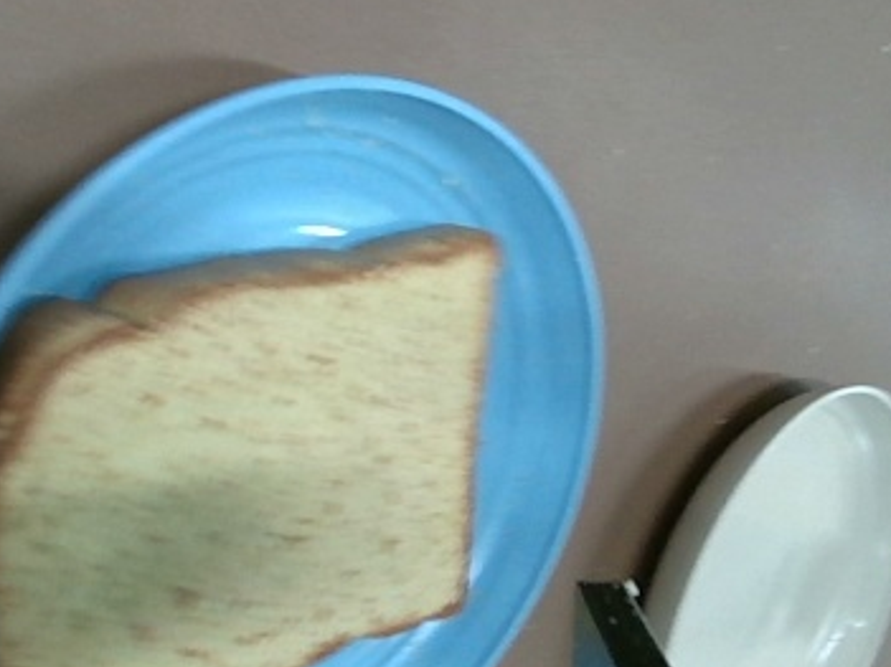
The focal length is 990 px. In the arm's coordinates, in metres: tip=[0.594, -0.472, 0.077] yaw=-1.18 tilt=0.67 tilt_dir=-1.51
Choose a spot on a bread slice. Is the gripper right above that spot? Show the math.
Bread slice: at (219, 485)
Spot straight below the gripper: (125, 457)
Offset right in the picture ~ 0.024 m
Offset up in the picture ~ -0.016 m
Picture right, in the arm's axes = (cos(yaw), sin(yaw)) = (cos(-1.18), sin(-1.18)) = (0.381, -0.925)
Picture up, in the arm's axes = (-sin(yaw), cos(yaw)) = (0.925, 0.381)
Move = offset right * picture right + offset up * picture up = 0.024 * (0.381, -0.925) + (-0.016) * (0.925, 0.381) = (-0.006, -0.028) m
New position = tip + move = (0.594, -0.472) + (-0.006, -0.028) = (0.588, -0.500) m
Length of the move = sqrt((-0.006)**2 + (-0.028)**2) = 0.029 m
Lined up (within 0.02 m)? 0.029 >= 0.02, so no
